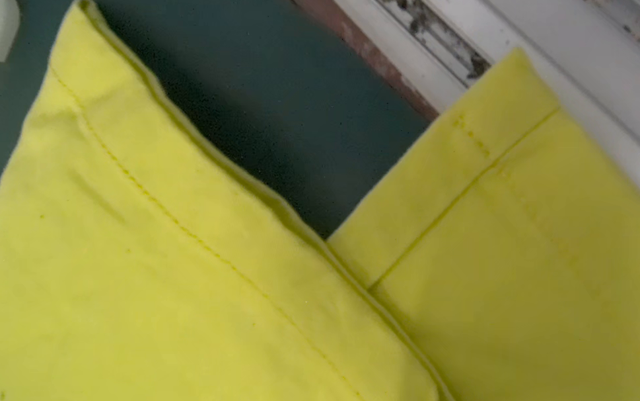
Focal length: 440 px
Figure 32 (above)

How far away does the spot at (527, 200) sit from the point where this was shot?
9.3cm
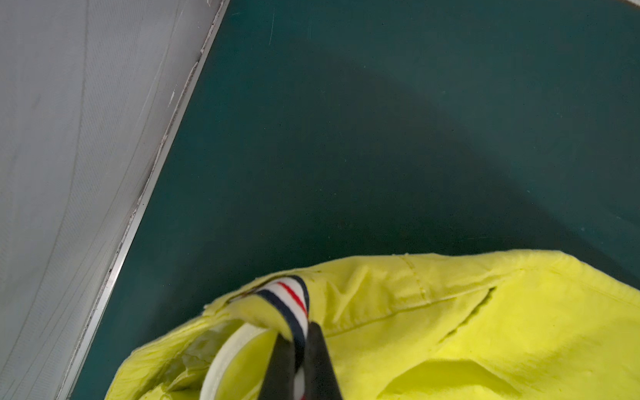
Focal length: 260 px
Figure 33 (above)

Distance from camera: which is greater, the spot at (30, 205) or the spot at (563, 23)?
the spot at (563, 23)
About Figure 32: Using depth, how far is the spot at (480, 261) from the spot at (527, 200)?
1.7cm
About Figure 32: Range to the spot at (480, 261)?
9.7cm
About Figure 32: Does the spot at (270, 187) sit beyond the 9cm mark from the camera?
yes
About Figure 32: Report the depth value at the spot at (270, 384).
11.9cm
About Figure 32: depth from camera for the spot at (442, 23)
10.6cm
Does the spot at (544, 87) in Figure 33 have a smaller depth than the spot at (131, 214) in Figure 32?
no
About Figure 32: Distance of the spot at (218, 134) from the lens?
13.4cm
